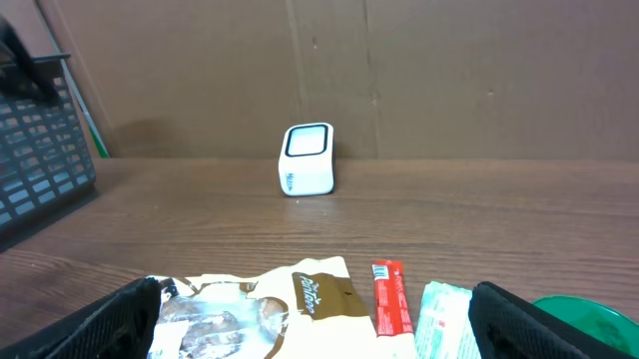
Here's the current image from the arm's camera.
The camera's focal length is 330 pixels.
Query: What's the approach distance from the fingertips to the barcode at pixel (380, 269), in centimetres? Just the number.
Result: 20.5
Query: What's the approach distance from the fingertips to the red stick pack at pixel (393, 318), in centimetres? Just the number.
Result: 12.5
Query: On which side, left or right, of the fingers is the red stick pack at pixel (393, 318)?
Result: right
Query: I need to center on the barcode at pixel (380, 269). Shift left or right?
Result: right
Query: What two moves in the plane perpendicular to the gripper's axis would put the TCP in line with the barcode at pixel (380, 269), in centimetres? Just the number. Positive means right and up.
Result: (6.8, -16.4)
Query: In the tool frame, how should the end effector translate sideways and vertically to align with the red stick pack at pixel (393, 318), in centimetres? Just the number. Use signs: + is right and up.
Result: (6.3, -14.7)
